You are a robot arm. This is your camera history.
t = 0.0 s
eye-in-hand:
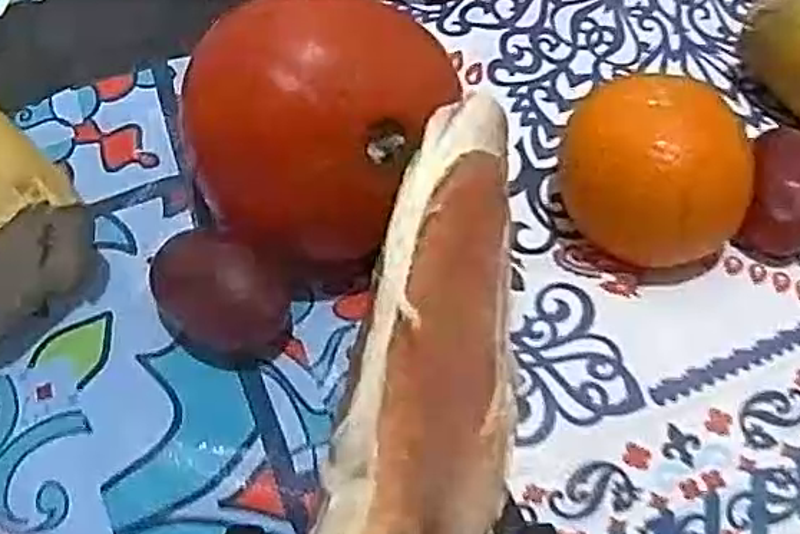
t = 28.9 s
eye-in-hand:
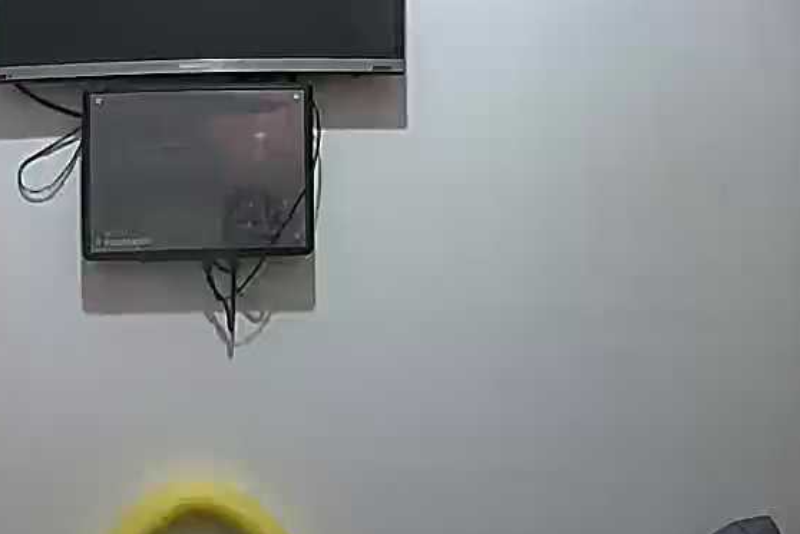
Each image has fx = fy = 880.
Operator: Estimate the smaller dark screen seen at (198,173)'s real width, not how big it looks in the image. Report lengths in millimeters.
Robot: About 385 mm, judging by the image.
